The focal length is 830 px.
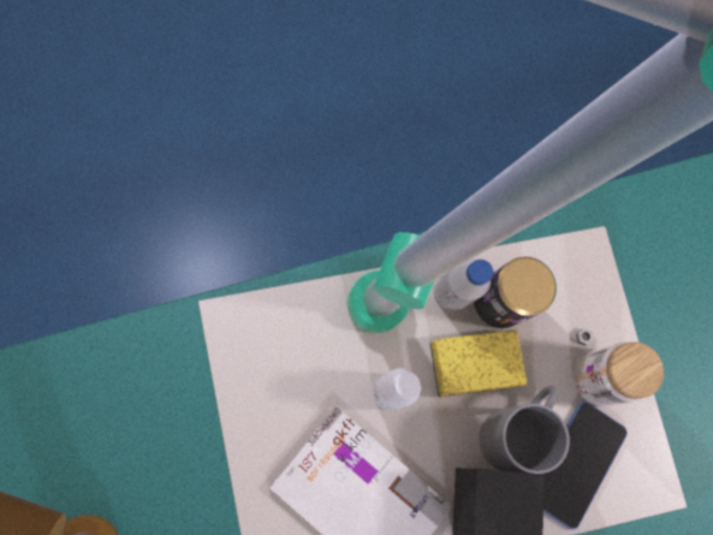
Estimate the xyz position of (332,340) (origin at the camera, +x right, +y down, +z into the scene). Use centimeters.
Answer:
(-3.1, 9.5, 108.2)

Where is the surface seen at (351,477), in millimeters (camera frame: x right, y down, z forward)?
(-6, 261, 1036)

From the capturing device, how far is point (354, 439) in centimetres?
104.7

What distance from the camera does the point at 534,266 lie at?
1032 millimetres

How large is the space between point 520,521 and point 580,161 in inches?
23.32

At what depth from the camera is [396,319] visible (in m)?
1.07

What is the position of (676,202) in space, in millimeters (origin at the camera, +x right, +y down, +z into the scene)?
(454, -92, 1207)

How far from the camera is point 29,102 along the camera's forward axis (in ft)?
6.09

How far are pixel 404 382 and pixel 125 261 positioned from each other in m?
1.01

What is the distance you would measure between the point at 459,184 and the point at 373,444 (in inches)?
41.03

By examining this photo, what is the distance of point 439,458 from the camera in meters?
1.07

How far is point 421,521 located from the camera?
3.406 feet

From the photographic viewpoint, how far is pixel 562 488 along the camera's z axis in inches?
42.45

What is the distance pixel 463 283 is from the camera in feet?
3.33

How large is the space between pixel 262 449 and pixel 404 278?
1.050 ft

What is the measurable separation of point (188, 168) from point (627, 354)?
3.799ft

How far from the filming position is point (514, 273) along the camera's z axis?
1025 mm
